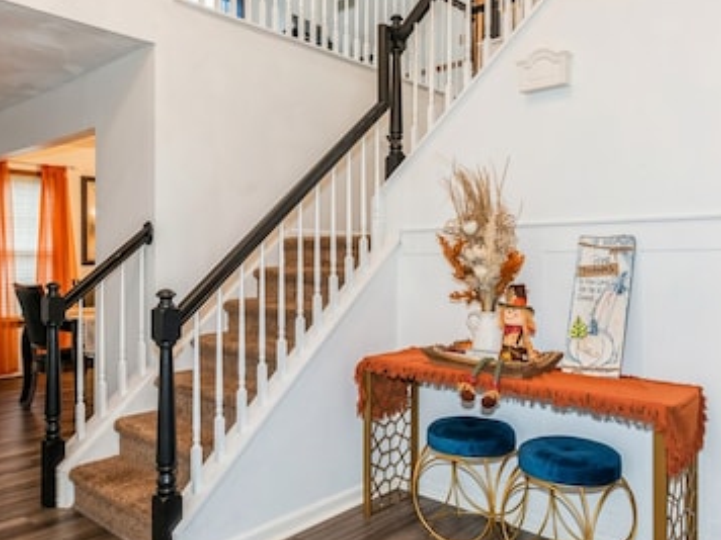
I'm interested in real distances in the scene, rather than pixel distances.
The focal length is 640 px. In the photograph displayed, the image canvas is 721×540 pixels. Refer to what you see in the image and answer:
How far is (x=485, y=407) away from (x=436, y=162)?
142 cm

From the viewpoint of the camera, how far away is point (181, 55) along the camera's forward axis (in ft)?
12.9

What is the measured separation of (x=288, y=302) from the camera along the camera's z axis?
12.1ft

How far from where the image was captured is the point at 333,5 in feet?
16.4

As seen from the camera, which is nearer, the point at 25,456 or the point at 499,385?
the point at 499,385

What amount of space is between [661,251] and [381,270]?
1.45 meters

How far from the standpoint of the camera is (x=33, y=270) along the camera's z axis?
23.7 ft

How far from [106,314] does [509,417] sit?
2.64 meters

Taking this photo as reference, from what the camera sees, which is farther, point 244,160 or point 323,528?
point 244,160

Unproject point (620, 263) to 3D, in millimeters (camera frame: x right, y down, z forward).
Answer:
(1107, -27, 2695)

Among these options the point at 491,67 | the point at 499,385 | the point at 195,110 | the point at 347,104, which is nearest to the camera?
the point at 499,385

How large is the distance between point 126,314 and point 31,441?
1.37 meters

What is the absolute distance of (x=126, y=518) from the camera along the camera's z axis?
293 centimetres

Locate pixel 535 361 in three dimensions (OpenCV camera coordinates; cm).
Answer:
(74, 38, 269)

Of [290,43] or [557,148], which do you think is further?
[290,43]

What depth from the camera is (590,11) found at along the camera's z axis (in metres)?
2.85

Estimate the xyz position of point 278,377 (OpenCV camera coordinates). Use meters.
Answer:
(-0.38, 0.50, 3.02)

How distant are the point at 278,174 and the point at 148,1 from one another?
135 cm

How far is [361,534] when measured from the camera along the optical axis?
3032mm

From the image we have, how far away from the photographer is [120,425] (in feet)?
11.2

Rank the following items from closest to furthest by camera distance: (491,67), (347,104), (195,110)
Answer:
(491,67)
(195,110)
(347,104)

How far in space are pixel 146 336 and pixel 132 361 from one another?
440 millimetres

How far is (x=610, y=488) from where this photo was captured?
2.49 meters
